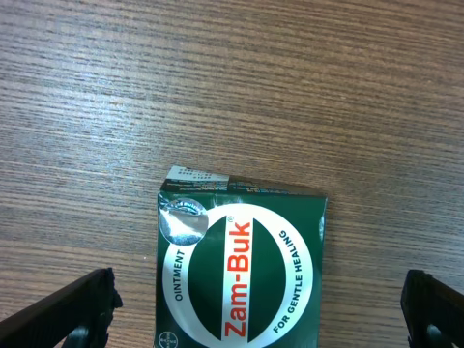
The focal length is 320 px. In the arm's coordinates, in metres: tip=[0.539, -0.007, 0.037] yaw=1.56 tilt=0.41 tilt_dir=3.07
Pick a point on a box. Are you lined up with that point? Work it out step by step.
Box: at (242, 237)
Where the gripper would land: (256, 263)
Error right in the image: about -0.005 m
Error up in the image: about 0.010 m
Image right, in the arm's axes = (cos(yaw), sin(yaw)) = (cos(1.56), sin(1.56)) = (0.011, 1.000)
Image up, in the arm's axes = (-sin(yaw), cos(yaw)) = (-1.000, 0.011)
Move = error right * image right + error up * image up = -0.005 * (0.011, 1.000) + 0.010 * (-1.000, 0.011) = (-0.010, -0.005) m
Target = tip + move = (0.539, -0.007) + (-0.010, -0.005) = (0.529, -0.012) m
Distance to move = sqrt((-0.010)^2 + (-0.005)^2) = 0.011 m
Lined up (within 0.02 m)? 0.011 < 0.02, so yes
